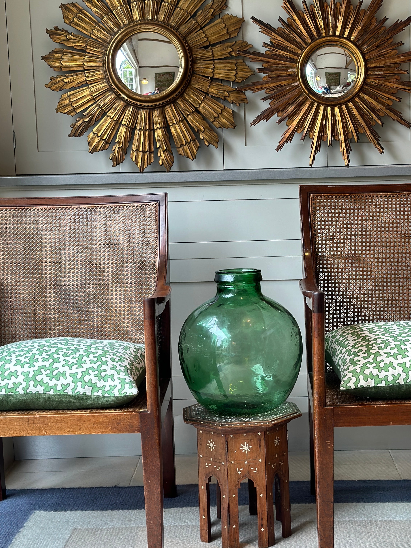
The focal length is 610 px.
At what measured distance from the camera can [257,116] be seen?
2.21 metres

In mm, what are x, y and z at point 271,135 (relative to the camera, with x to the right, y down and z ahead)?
(243, -513, 2218)

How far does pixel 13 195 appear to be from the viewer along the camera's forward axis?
2170 millimetres

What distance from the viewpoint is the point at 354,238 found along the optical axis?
1864 millimetres

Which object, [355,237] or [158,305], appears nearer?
[158,305]

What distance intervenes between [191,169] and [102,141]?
0.34 meters

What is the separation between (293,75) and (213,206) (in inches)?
22.0

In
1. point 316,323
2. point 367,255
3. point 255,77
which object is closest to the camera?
point 316,323

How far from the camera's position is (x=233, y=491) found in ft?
5.14

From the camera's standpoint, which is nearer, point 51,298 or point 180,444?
point 51,298

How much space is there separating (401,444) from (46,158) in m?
1.67

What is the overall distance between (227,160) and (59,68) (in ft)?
2.26

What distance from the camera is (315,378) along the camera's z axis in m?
1.41

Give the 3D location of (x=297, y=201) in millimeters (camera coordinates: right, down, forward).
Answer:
(322, -253, 2114)

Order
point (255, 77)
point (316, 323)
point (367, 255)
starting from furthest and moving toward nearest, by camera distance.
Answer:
point (255, 77) > point (367, 255) > point (316, 323)

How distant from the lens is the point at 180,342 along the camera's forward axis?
164 cm

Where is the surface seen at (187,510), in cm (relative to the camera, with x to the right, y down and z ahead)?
(-5, 70, 185)

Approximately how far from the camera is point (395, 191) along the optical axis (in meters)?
1.85

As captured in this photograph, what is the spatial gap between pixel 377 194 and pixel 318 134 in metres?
0.41

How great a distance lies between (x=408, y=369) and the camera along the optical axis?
1407mm

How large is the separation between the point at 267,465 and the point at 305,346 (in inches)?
28.3

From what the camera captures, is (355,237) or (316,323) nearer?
(316,323)

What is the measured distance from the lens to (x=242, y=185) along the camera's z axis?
2.10 meters
